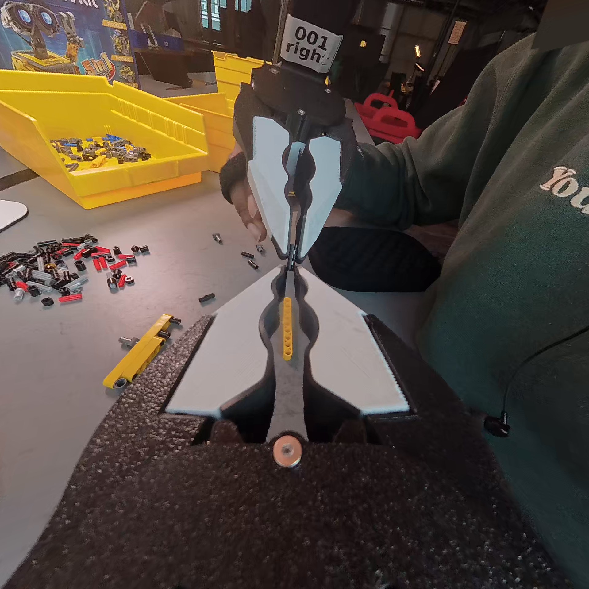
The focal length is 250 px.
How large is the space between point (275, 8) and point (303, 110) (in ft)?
18.376

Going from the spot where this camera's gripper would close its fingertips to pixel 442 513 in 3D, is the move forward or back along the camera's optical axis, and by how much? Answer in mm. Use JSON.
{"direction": "back", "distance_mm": 109}

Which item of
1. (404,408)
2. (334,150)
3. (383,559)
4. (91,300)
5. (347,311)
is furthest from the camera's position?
(91,300)

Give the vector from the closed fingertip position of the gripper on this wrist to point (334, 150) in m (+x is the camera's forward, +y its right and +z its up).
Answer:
(0.025, 0.029, 0.089)

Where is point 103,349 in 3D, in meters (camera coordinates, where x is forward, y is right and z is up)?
(0.198, -0.153, -0.044)

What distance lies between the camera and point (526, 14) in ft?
12.055

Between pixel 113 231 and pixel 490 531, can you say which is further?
pixel 113 231

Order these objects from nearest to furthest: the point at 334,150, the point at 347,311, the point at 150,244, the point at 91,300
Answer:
1. the point at 347,311
2. the point at 334,150
3. the point at 91,300
4. the point at 150,244

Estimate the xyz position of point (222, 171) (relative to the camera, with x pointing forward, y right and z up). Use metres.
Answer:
(0.190, -0.055, 0.094)

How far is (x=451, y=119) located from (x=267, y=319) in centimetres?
38.2

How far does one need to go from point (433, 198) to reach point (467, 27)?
5.880 m

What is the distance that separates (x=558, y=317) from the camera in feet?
0.509

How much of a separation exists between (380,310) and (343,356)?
0.219 metres

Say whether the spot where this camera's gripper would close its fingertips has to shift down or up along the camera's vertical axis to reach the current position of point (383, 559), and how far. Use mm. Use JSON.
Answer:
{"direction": "down", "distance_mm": 56}

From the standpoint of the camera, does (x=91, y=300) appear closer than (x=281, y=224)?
No

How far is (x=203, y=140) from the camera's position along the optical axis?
1.336 feet

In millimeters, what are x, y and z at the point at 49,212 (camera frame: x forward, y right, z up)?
(313, -310, 104)

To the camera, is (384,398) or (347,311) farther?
(347,311)

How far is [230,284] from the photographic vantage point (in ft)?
0.900

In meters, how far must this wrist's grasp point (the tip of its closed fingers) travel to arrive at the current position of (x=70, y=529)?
0.129

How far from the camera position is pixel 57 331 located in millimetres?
202

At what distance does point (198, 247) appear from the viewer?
0.313m

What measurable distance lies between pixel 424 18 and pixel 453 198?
595.1 centimetres

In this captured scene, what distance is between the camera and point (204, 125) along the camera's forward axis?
395 mm

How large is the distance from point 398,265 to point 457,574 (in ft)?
1.021

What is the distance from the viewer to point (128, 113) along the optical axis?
47.4 centimetres

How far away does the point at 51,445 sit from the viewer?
150 mm
